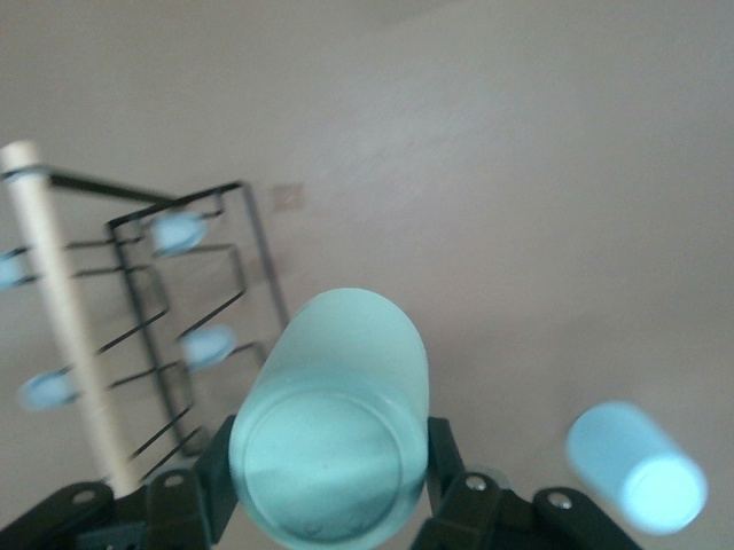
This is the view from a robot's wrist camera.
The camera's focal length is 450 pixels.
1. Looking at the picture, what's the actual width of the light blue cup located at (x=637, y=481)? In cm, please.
About 7.0 centimetres
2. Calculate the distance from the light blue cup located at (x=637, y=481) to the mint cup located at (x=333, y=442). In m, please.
About 0.297 metres
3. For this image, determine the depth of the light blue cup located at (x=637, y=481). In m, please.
About 0.311 metres
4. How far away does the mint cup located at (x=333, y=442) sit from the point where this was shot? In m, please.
About 0.115 metres
